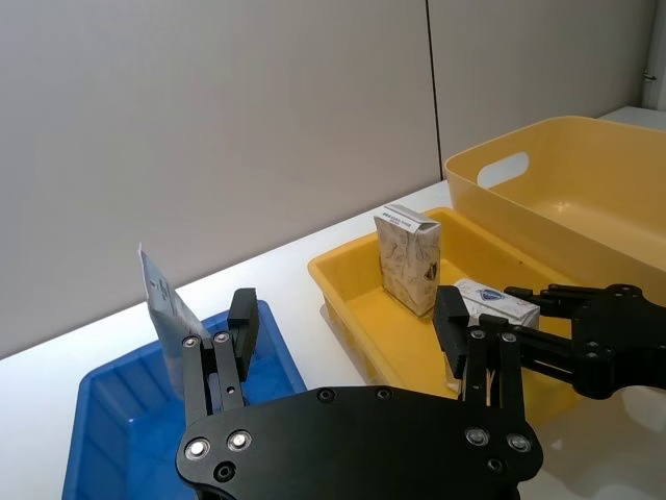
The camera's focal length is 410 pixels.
Roughly how far is the surface at [477, 27] from the surface at [273, 450] in the actual scene, in mm? Return JSON. Answer: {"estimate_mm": 616}
Is the surface at [273, 450] or is the surface at [398, 314] the farther one from the camera? Return JSON. Answer: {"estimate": "surface at [398, 314]"}
Find the depth of the surface at [477, 27]. In mm, please. Return JSON. Answer: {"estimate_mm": 558}
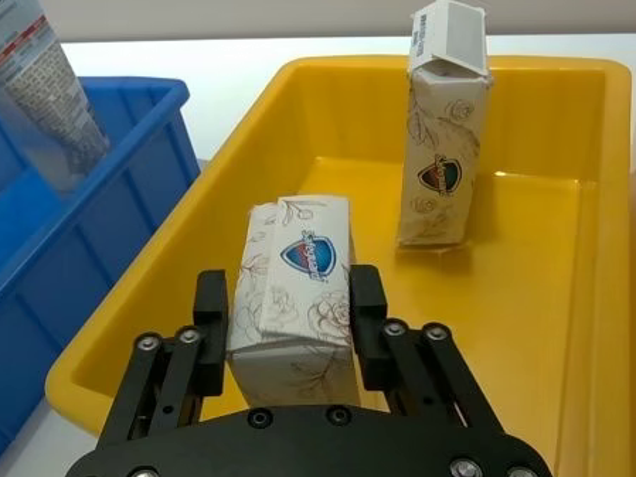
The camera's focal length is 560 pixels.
Roughly how far is the surface at [272, 262] from the surface at [116, 33] in the actual scene, in mm? Return JSON. Answer: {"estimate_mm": 481}
Is the surface at [272, 262] or is the surface at [167, 27] the farther one from the camera? Return JSON. Answer: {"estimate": "surface at [167, 27]"}
Find the depth of the surface at [116, 33]. In mm, please. Return JSON. Answer: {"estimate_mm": 544}
